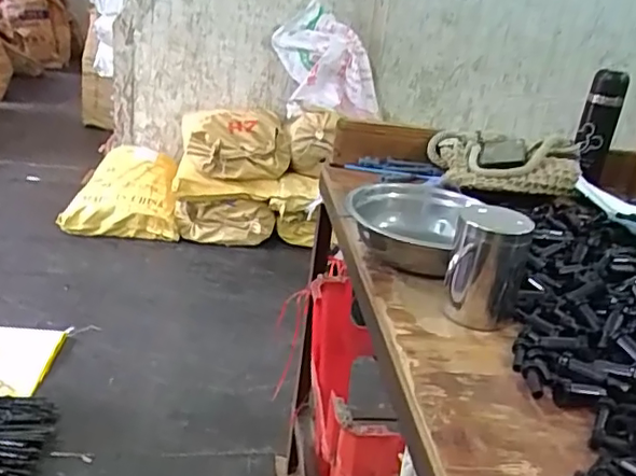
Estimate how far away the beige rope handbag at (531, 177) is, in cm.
109.1
